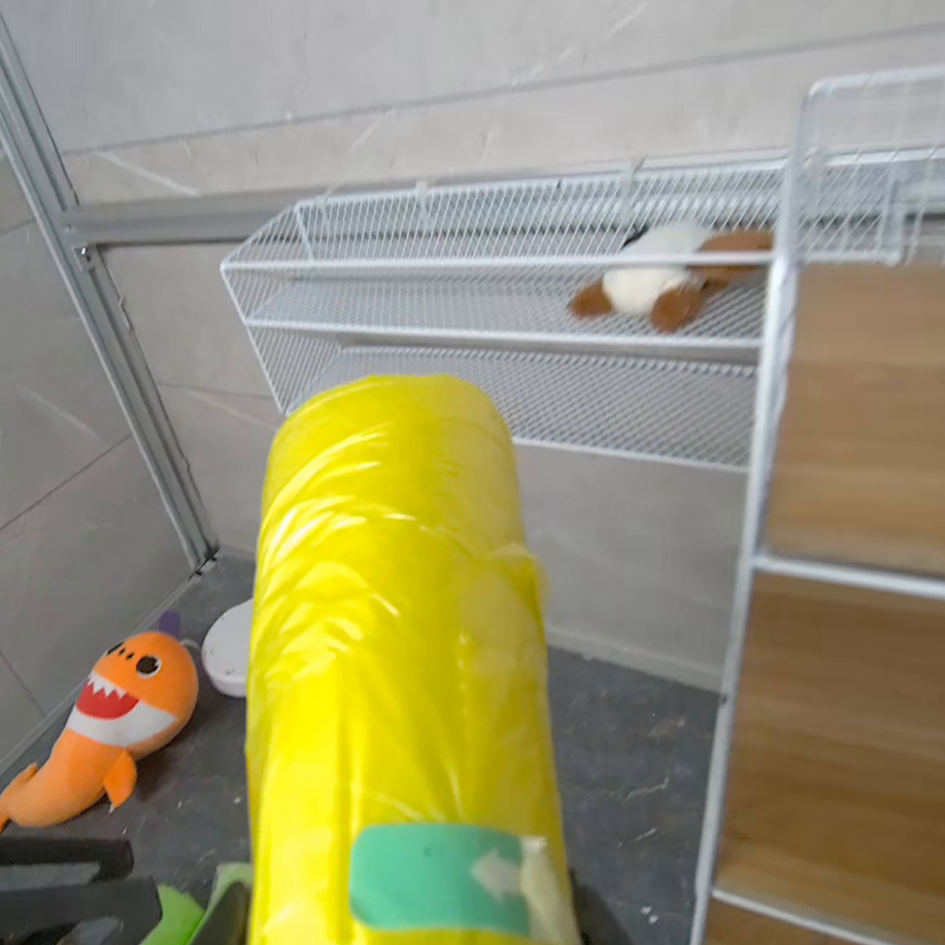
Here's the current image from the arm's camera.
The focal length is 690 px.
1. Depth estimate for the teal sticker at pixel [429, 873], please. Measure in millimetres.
74 millimetres
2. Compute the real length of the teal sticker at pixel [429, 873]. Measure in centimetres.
1.9 centimetres
